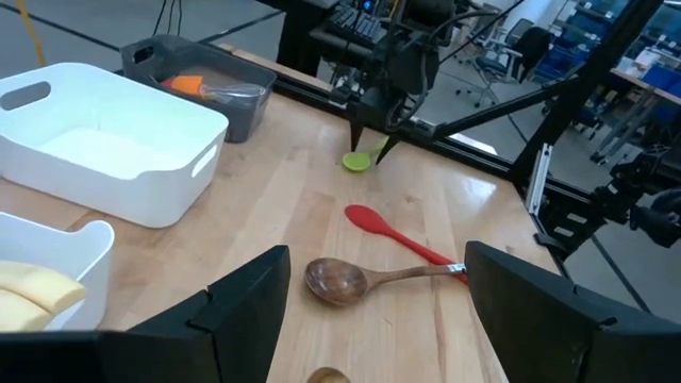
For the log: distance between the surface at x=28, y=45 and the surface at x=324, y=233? That's roughly 2.95 meters.
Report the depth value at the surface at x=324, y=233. The camera is 0.42 meters from the surface at x=324, y=233.
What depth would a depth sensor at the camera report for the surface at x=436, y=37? Roughly 0.46 meters from the viewpoint.
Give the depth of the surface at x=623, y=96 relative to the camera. Somewhere near 4.29 meters.
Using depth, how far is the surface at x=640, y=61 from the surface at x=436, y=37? About 4.85 meters, straight-line.
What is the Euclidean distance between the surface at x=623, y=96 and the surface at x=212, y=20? It comes to 4.97 meters.
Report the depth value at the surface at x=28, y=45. Estimated at 2.26 meters.
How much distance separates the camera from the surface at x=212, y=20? Approximately 3.53 meters.
